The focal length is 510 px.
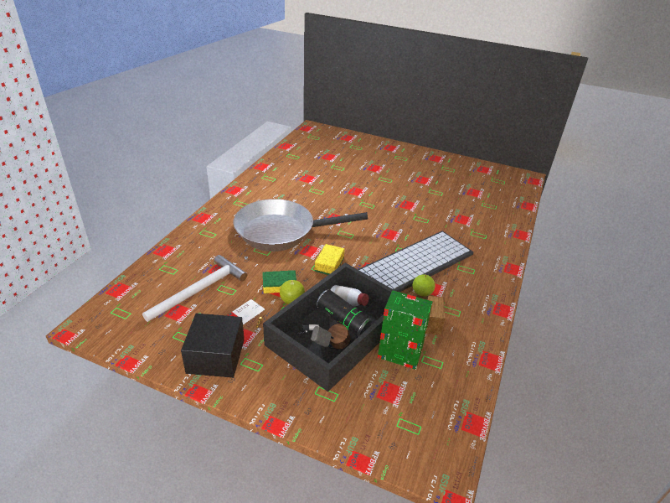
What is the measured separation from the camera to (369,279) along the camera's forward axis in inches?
51.73

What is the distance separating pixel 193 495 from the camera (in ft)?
5.417

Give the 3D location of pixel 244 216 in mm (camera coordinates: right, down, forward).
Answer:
(-281, -108, 1601)

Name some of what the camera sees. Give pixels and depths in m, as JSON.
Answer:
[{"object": "card", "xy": [247, 311], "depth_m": 1.308}, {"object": "hammer", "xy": [197, 287], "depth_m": 1.340}, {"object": "sponge", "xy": [276, 280], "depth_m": 1.366}, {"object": "pan", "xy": [280, 224], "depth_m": 1.611}]

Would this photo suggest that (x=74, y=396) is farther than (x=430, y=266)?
Yes

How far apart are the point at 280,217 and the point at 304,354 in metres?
0.628

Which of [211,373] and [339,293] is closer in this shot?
[211,373]

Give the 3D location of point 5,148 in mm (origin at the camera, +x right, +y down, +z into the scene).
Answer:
(-1299, -404, 2024)

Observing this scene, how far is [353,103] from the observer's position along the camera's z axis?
6.930 feet

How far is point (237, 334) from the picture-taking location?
3.764 feet

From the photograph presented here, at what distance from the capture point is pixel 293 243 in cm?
150.0

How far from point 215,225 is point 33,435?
39.75 inches

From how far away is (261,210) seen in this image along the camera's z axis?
164.0 centimetres

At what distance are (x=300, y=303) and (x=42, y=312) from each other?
5.160 feet

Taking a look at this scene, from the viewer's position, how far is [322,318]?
1.296 meters

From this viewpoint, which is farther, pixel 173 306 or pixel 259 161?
pixel 259 161

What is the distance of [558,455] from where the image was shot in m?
1.821

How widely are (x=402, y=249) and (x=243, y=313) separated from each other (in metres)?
0.512
